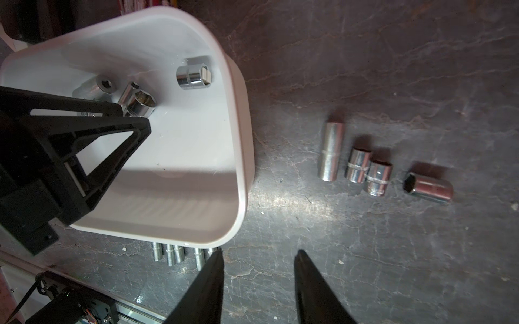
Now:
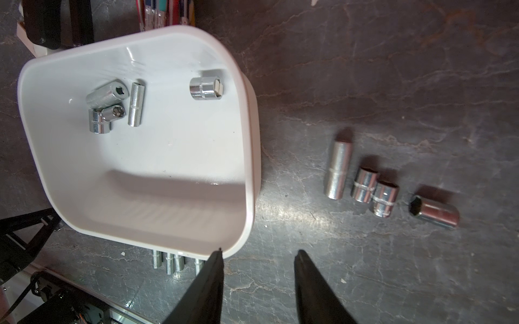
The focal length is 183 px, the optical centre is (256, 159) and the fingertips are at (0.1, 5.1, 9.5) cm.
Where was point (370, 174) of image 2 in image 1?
[363, 153]
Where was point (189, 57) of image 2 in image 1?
[173, 43]
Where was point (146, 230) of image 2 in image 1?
[144, 223]
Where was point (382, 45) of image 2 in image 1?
[371, 19]
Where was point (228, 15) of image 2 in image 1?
out of view
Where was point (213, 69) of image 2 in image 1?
[199, 56]
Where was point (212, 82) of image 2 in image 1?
[199, 69]
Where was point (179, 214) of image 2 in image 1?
[176, 206]
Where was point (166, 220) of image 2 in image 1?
[163, 213]
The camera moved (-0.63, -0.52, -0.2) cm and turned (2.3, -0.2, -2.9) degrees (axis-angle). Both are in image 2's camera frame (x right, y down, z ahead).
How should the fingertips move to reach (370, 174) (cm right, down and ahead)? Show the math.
Same point in image 1: (363, 153)
Lens distortion: small
With the camera's turn undone = (363, 153) rotated by (-2.3, 0.2, 2.9) degrees = (364, 166)
Shift in y = 166 - 174 = -8 px, too small to triangulate
Depth by eye ~ 14.7 cm
Right of the camera = (x - centre x) * depth / focal length = (370 - 256) * 14.7 / 183 = 9.2 cm
Down from the camera = (y - centre y) * depth / focal length = (174 - 159) * 14.7 / 183 = 1.2 cm
Offset = (right, down, depth) - fingertips = (9.2, 1.2, 14.7) - (0.1, 5.1, 9.5) = (9.1, -3.9, 5.2) cm
If I closed now, would that point be between the fingertips? no
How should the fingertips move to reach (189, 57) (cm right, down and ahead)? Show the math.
Same point in image 1: (173, 43)
Lens distortion: small
With the camera's turn undone = (173, 43) rotated by (-2.3, 0.2, 2.9) degrees = (181, 49)
Shift in x = 181 - 189 = -8 px, too small to triangulate
Depth by eye ~ 15.3 cm
Right of the camera ~ -5.6 cm
Down from the camera ~ -8.0 cm
Offset = (right, down, depth) - fingertips = (-5.6, -8.0, 15.3) - (0.1, 5.1, 9.5) = (-5.7, -13.1, 5.8) cm
If I closed now, would that point be between the fingertips? no
